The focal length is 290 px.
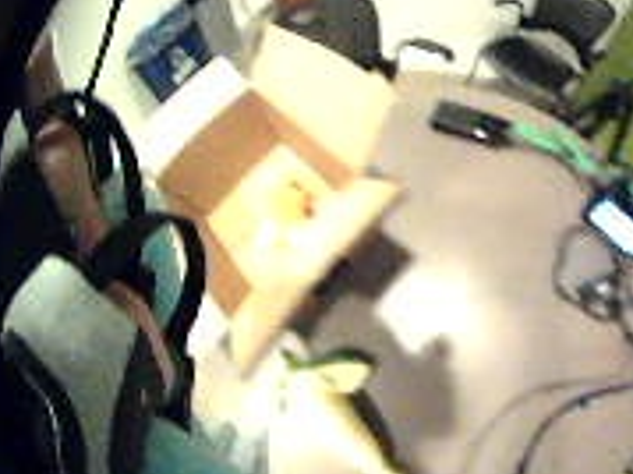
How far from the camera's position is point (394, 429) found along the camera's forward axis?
12.97 inches

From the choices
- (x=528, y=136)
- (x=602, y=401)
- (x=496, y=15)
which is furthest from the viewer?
(x=496, y=15)

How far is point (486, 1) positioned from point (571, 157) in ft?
4.310

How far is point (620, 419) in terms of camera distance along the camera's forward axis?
20.4 cm

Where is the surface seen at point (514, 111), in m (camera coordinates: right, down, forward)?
(0.369, -0.258, 0.438)

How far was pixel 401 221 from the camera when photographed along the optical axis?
1.411 feet

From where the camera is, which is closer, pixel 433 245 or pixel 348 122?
pixel 348 122

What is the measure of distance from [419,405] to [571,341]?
0.244 metres

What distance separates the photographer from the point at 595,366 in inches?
10.01

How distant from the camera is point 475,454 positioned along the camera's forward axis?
0.281 metres

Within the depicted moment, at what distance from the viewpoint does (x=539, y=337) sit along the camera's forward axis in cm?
30.4

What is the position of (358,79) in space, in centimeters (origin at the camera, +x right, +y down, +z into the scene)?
(2.5, -12.9, 22.0)

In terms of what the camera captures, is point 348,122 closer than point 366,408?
Yes

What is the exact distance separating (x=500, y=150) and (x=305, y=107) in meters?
0.363

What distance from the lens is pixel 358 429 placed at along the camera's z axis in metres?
0.318

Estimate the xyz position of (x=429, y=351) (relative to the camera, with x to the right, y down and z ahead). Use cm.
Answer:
(14.0, 15.8, 35.2)

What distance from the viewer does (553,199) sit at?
363 millimetres

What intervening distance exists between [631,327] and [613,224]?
18.5cm

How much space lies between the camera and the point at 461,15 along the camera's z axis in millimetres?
1134

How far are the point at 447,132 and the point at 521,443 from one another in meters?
0.528

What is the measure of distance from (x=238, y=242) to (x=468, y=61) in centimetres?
171.4

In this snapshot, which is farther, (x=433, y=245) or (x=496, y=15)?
(x=496, y=15)

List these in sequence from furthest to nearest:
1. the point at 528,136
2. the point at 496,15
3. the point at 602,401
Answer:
the point at 496,15
the point at 528,136
the point at 602,401
